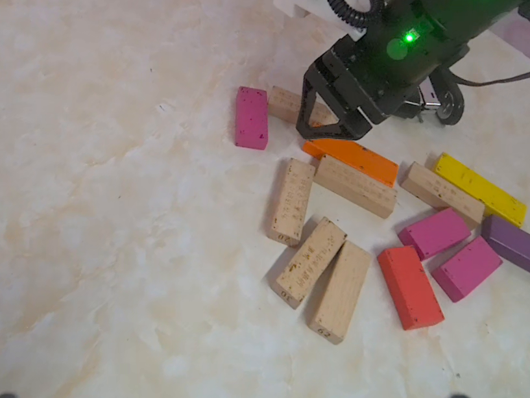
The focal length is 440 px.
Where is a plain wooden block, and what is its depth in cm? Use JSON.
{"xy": [333, 315], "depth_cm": 32.4}
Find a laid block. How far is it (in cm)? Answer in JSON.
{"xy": [514, 245], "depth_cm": 39.0}
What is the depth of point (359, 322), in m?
0.341
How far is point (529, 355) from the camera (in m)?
0.354
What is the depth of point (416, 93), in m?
0.456
